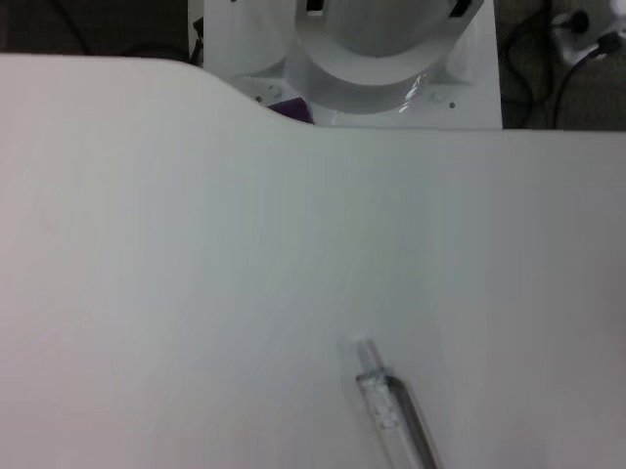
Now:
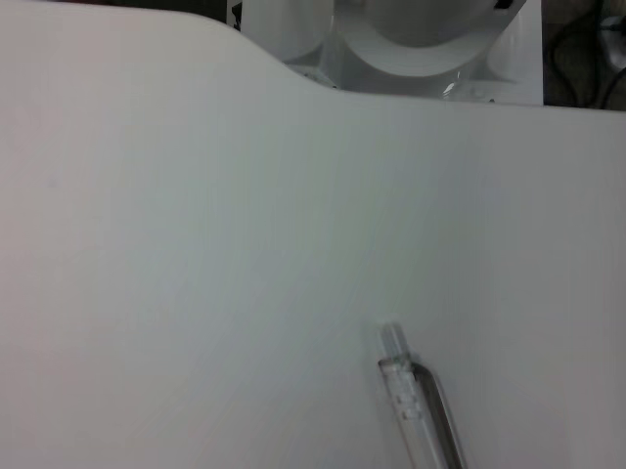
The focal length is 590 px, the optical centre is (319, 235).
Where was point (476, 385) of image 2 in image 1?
[446, 391]
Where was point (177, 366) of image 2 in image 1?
[170, 394]
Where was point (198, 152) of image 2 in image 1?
[178, 192]
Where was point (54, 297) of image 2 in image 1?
[50, 336]
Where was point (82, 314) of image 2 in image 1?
[78, 350]
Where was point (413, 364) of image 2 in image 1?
[387, 377]
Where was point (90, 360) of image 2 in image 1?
[88, 393]
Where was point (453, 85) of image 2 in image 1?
[414, 89]
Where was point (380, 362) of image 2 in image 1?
[357, 378]
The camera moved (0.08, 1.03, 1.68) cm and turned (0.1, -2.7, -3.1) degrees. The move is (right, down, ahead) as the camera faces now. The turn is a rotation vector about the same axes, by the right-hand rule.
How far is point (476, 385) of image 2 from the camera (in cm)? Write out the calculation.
In image 1: (446, 391)
Lens distortion: small
With the camera's turn undone = (446, 391) rotated by (-0.1, 2.7, 3.1) degrees = (467, 401)
Shift in y = 401 - 385 = 16 px
Pixels from centre = 401 - 235 = 166 px
Depth = (focal length · move down - pixels from centre · move ahead) / shift = (590 · 1.03 - 166 · 1.68) / 16 = (607.7 - 278.88) / 16 = 328.82 / 16 = 20.6 cm
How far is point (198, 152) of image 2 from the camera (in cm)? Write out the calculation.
In image 1: (178, 192)
Lens distortion: small
With the camera's turn undone = (178, 192) rotated by (-0.1, 2.7, 3.1) degrees = (210, 187)
Shift in y = 187 - 152 = 35 px
Pixels from centre = 187 - 235 = -48 px
Depth = (focal length · move down - pixels from centre · move ahead) / shift = (590 · 1.03 - (-48) · 1.68) / 35 = (607.7 - (-80.64)) / 35 = 688.34 / 35 = 19.7 cm
